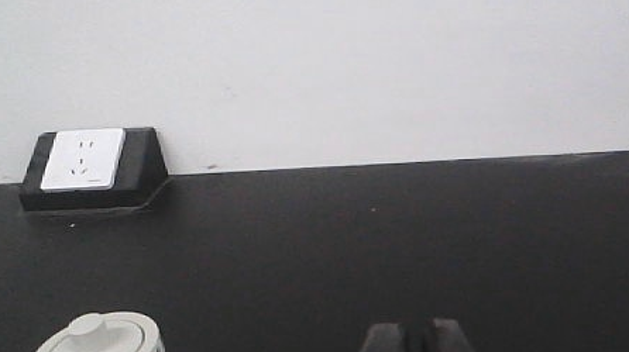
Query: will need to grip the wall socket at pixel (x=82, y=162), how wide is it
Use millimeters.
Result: 88 millimeters or so.
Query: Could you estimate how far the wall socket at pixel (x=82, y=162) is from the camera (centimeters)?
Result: It's about 85.1 centimeters away.
